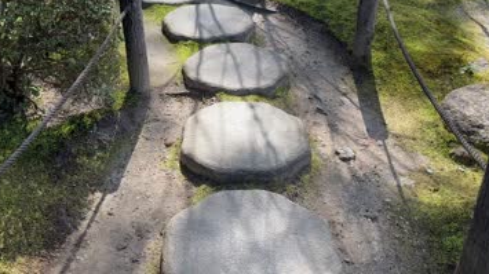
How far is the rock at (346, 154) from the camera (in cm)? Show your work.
Edges: (335, 153), (355, 153)
Real size ≈ 15.6 cm
Size in pixels = 355 - 335 = 20 px
Focal length ≈ 520 px
Distance = focal length · real size / size in pixels = 520 · 15.6 / 20 = 405.6 cm
